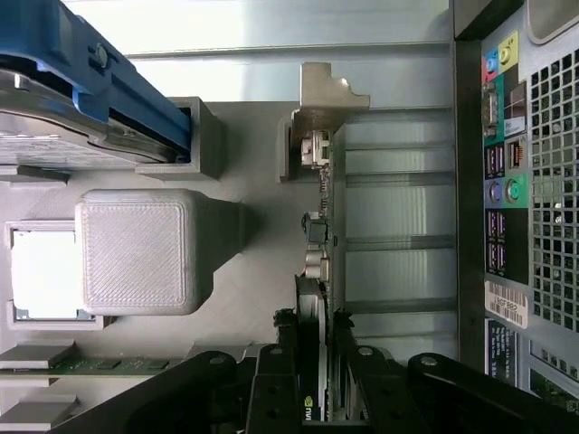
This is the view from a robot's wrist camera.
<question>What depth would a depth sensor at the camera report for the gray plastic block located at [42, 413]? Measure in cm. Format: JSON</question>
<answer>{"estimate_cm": 20.9}</answer>
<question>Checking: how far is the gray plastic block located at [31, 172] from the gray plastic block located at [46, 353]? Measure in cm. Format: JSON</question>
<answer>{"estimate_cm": 10.5}</answer>
